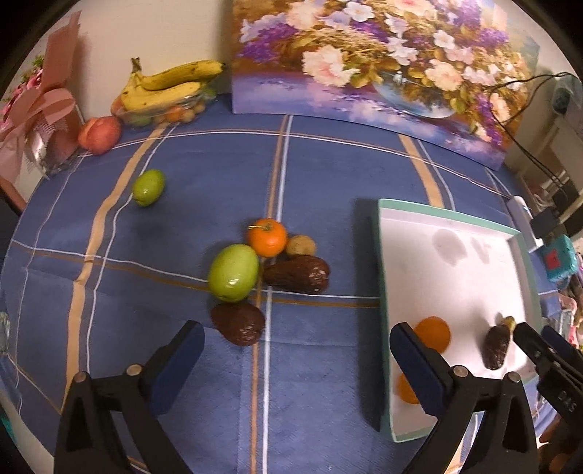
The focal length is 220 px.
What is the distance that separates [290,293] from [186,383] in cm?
12.4

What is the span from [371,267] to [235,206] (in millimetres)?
154

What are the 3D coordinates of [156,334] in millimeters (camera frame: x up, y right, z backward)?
(-71, -126, -167)

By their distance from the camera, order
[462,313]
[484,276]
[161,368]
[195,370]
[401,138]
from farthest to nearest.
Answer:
[401,138] > [484,276] > [462,313] > [195,370] > [161,368]

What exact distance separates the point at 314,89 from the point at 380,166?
0.165 meters

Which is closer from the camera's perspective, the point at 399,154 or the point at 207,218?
the point at 207,218

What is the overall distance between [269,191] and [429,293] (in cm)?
20.6

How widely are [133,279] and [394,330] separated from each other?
232 mm

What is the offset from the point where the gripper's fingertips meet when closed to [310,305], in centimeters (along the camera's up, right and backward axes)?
(-0.8, 1.5, -6.2)

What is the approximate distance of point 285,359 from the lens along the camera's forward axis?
0.561 feet

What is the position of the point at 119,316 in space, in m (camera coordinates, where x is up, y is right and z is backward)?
(-0.060, -0.175, -0.168)

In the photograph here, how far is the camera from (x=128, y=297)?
177mm

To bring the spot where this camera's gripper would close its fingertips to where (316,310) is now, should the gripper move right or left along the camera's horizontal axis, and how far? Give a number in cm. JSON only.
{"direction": "right", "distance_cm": 1.9}

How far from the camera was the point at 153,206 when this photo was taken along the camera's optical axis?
0.733 feet

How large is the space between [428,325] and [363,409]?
9.3 centimetres

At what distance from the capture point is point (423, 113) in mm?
285

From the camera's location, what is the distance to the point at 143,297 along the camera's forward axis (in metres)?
0.179

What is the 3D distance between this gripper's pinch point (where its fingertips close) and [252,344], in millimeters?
55

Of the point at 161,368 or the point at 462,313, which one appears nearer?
the point at 161,368

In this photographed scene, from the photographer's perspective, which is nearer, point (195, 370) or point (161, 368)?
point (161, 368)

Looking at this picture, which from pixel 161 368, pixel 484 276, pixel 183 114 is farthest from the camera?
pixel 183 114

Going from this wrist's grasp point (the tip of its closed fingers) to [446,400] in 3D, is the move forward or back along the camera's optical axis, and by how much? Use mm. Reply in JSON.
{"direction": "back", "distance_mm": 78}

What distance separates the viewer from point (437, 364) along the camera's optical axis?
0.220ft

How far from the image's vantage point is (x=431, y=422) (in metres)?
0.143

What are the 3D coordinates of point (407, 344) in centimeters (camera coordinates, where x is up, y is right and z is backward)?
(-3.9, 5.0, -8.6)

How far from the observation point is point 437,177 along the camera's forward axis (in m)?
0.278

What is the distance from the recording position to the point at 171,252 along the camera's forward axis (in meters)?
0.202
